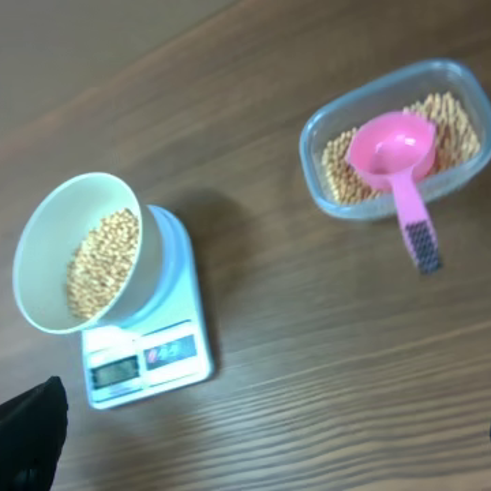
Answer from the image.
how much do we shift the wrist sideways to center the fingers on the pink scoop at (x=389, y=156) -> 98 millimeters to the right.
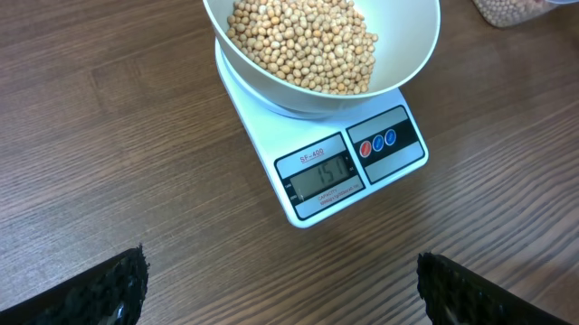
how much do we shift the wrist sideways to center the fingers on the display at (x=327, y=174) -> 32 millimeters to the right.
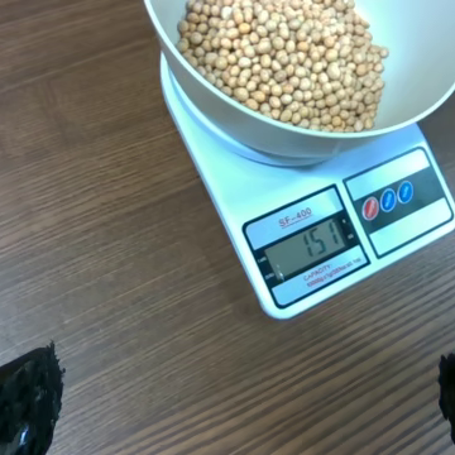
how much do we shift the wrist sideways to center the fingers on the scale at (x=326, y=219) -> 41 millimeters to the right.
